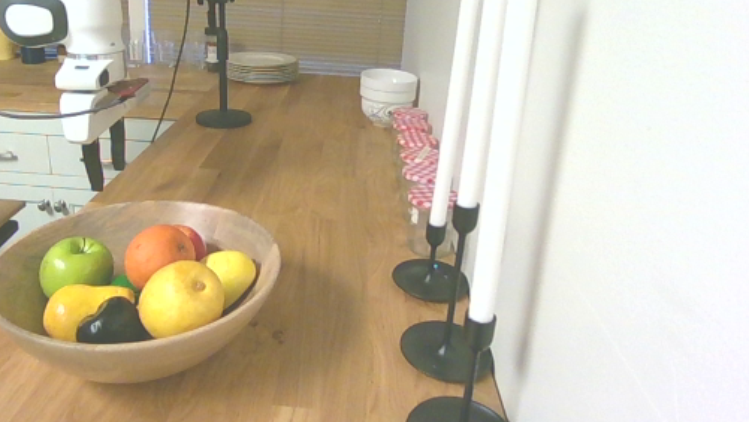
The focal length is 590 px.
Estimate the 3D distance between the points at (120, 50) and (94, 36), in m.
0.045
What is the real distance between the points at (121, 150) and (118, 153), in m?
0.008
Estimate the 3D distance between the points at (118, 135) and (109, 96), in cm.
8.9
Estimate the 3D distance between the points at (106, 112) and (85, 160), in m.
0.082
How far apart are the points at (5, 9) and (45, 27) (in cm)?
6.1
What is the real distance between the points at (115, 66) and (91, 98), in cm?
7.1
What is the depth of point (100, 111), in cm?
90.4
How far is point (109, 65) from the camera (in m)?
0.886
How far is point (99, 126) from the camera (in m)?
0.901
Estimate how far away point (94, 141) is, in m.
0.904
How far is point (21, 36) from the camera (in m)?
0.852
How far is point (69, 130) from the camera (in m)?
0.856
